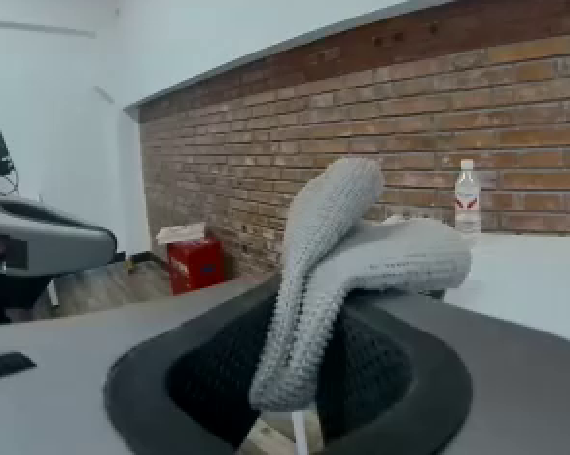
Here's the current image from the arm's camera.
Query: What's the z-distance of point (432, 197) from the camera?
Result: 86 centimeters.
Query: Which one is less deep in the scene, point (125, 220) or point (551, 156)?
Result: Point (551, 156).
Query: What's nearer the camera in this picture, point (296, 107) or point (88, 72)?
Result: Point (296, 107).
